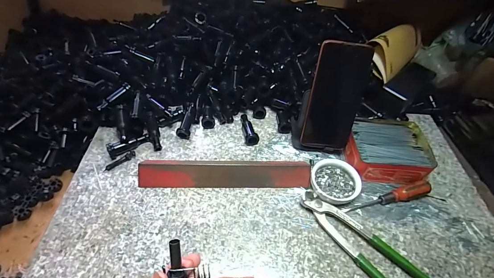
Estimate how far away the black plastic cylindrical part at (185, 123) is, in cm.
47.3
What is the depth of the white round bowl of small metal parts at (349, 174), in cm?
41.1
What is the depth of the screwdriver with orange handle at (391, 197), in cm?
40.1
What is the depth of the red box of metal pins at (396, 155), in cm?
44.7
